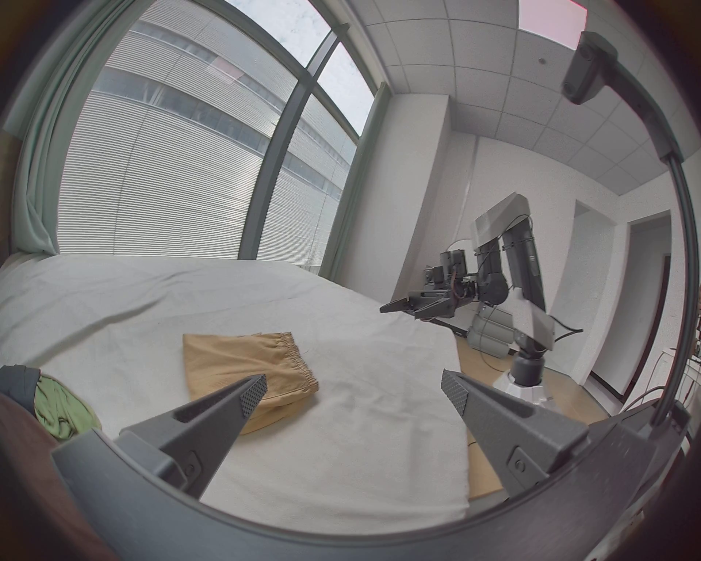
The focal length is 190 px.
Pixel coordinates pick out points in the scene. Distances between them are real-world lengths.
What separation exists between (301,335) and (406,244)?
5.601 feet

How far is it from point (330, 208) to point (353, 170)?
1.678 ft

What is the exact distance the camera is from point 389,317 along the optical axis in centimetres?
98.8

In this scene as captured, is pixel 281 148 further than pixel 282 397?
Yes

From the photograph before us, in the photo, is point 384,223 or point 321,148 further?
point 384,223

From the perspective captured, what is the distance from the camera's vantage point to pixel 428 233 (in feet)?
8.18

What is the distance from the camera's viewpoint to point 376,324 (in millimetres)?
842

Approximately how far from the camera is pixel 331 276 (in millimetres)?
2213

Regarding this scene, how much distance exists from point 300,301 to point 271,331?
1.037 ft

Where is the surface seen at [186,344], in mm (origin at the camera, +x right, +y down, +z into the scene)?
(-339, 131, 305)

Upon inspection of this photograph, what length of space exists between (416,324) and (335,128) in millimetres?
2036

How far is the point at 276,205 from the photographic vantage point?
1433mm

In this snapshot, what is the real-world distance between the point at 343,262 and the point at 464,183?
2.05 meters

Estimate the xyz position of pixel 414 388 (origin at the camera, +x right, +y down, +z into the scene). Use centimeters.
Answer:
(17.4, 29.3, 46.0)

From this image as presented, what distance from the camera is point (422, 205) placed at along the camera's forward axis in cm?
192.1

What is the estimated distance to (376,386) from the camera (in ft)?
1.42

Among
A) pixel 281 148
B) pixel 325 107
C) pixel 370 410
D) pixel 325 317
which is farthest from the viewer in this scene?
pixel 325 107

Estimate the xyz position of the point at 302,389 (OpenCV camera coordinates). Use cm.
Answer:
(-9.0, 20.5, 32.3)

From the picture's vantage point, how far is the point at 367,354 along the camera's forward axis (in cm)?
56.8

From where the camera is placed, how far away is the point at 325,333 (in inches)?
24.54

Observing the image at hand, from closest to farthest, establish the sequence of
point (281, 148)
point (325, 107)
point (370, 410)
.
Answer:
point (370, 410) → point (281, 148) → point (325, 107)

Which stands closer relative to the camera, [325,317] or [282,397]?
[282,397]

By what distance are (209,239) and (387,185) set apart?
182.5 centimetres
